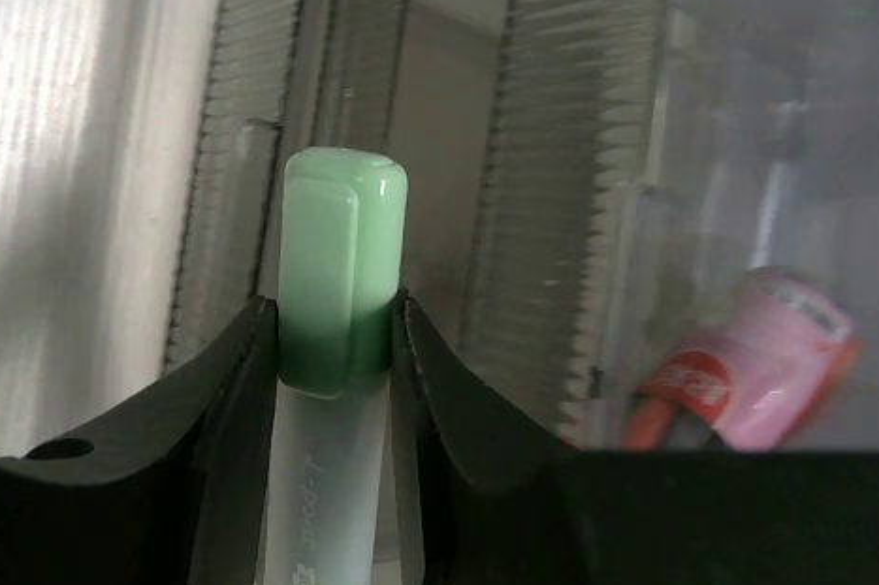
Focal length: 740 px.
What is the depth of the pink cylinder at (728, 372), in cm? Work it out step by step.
Actual size ≈ 4.0 cm
Edges: (691, 336), (791, 435)
Apparent size = √((791 - 691)² + (435 - 336)²) = 141 px
Depth = focal length · actual size / apparent size = 740 · 4.0 / 141 = 21.0 cm
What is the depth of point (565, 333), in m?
0.162
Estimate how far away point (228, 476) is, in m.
0.088
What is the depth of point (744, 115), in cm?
26.8
